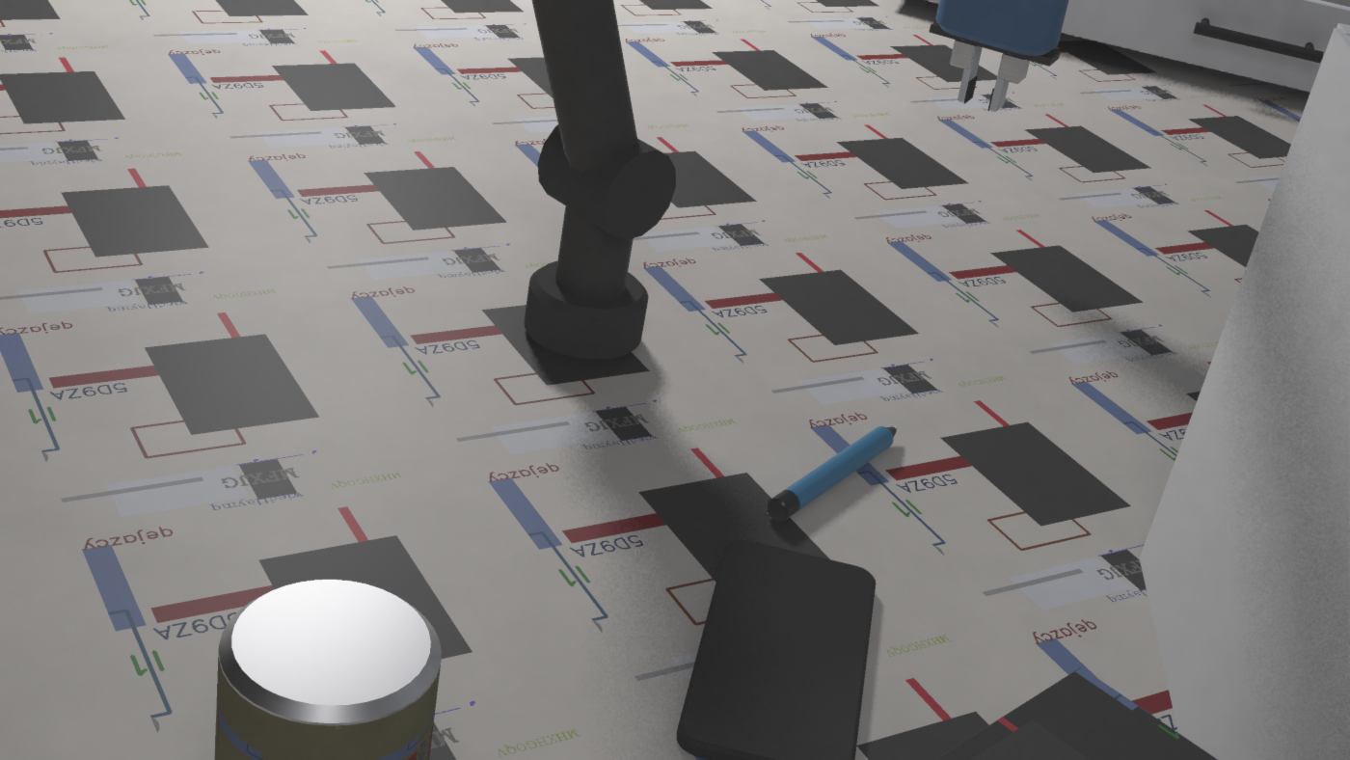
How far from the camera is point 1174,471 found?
86.7cm

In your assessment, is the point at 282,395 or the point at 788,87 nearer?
the point at 282,395

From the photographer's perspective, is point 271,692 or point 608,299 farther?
point 608,299

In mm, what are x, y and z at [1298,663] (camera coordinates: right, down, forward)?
(240, 109, 650)

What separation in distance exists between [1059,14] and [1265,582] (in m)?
0.548

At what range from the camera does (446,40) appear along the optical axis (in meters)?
1.422

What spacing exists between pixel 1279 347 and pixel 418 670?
1.350ft

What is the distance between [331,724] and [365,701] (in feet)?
0.043

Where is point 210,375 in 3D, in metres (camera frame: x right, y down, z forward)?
(-0.250, -0.002, 0.907)

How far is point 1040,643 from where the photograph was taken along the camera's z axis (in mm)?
820

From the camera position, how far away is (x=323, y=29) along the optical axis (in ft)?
4.585

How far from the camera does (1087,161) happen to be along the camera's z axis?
4.665 ft

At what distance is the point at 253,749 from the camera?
55.2 centimetres

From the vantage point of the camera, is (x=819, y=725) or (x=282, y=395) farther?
(x=282, y=395)

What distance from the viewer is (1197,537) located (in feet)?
2.650

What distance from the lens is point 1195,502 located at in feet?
2.697

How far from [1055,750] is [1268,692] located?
0.103 meters

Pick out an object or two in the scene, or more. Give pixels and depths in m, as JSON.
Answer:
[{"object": "phone", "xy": [779, 659], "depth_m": 0.763}]
